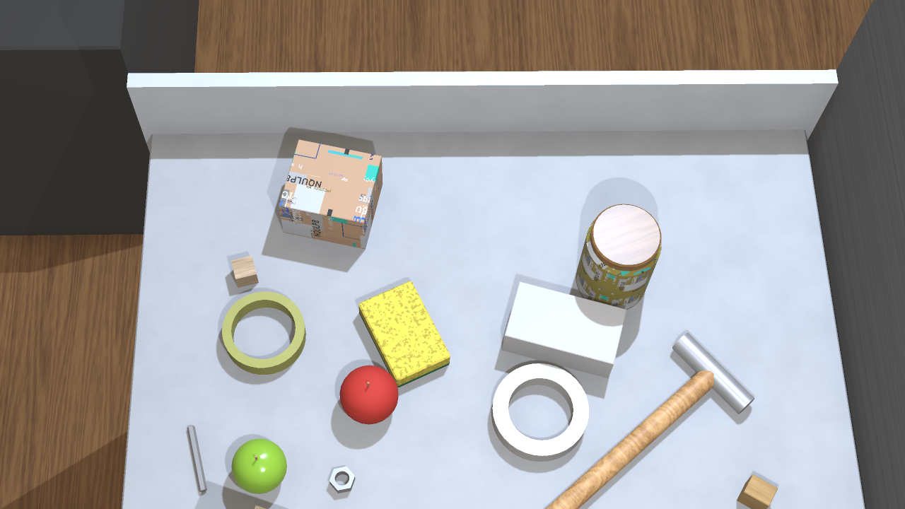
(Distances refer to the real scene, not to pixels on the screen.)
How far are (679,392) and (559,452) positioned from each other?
0.16m

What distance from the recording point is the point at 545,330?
1.57 metres

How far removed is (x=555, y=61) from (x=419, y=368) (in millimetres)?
1458

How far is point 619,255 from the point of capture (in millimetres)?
1527

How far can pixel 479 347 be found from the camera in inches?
63.66

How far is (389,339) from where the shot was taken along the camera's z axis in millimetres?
1587

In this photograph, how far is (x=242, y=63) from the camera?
2.87 meters

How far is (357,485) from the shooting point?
1.54m

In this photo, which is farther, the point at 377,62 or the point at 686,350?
the point at 377,62

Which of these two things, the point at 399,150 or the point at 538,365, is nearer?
the point at 538,365

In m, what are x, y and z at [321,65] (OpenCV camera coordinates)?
(-0.281, -0.406, 2.874)

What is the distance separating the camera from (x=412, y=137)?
68.39 inches

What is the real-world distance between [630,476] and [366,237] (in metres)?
0.43

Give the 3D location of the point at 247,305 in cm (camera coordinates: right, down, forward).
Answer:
(-24.6, 6.1, 160.6)

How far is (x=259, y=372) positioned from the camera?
1588 mm

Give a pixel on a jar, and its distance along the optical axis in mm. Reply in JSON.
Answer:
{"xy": [619, 256], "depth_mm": 1526}

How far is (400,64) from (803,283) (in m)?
1.41
